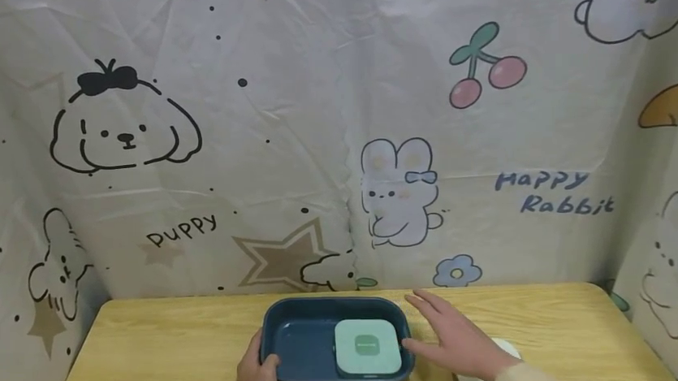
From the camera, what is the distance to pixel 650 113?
2.259 ft

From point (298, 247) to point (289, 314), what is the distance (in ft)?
0.45

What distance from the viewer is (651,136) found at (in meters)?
0.72

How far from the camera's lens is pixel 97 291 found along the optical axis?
2.687 ft

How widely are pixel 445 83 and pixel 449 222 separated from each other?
296 millimetres

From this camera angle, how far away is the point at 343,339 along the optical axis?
73.0 centimetres

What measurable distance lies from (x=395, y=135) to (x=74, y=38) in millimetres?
490

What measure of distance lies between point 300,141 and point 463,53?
10.58 inches

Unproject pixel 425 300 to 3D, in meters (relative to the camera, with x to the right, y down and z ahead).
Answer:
(0.135, 0.195, 0.686)

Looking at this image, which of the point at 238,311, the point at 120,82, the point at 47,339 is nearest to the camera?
the point at 120,82

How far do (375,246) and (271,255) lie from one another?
7.77 inches

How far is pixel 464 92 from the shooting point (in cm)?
63.3

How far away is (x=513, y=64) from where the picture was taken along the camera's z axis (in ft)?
2.04

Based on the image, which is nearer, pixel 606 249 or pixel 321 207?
pixel 321 207

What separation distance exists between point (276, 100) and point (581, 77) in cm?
44.7

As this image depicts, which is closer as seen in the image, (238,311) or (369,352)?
(369,352)

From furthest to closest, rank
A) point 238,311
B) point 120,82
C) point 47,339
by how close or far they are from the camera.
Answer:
1. point 238,311
2. point 47,339
3. point 120,82

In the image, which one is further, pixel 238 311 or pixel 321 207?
pixel 238 311

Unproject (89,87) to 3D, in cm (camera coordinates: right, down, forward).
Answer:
(-35.2, -16.2, 52.3)

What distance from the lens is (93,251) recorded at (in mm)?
731

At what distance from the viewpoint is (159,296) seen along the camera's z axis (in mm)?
825

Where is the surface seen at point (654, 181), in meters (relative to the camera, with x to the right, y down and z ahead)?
(0.526, -0.019, 0.769)

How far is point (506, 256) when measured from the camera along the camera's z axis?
84.0cm
